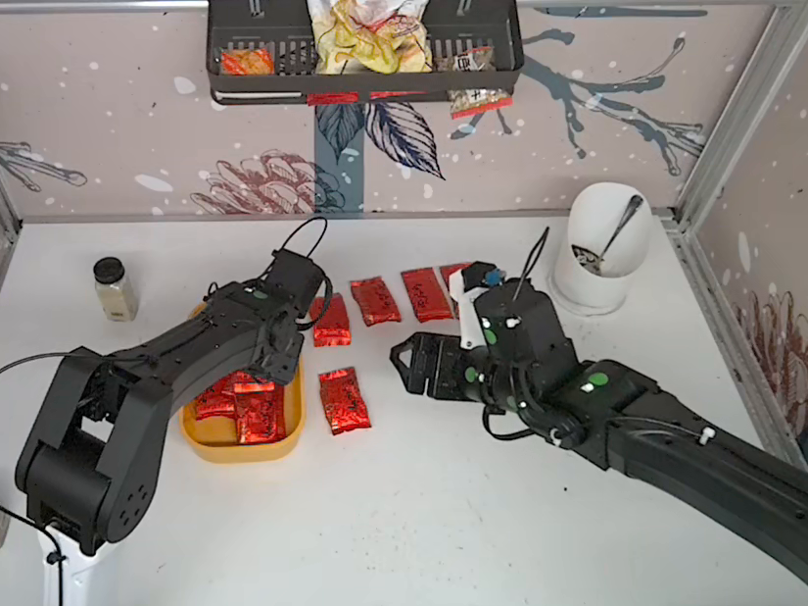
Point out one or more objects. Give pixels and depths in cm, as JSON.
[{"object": "black cap spice jar", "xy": [113, 284], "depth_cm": 103.3}, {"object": "metal spoon", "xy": [593, 262], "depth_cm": 110.2}, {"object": "white utensil cup", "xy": [606, 233], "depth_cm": 104.2}]
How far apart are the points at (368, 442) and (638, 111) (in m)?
0.691
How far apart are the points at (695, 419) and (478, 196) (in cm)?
74.7
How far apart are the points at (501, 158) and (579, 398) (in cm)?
69.2
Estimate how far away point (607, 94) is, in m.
1.125
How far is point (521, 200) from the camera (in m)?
1.259
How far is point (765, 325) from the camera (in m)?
1.072
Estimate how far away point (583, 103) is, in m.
1.142
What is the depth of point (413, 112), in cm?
114.6
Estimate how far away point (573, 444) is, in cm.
58.6
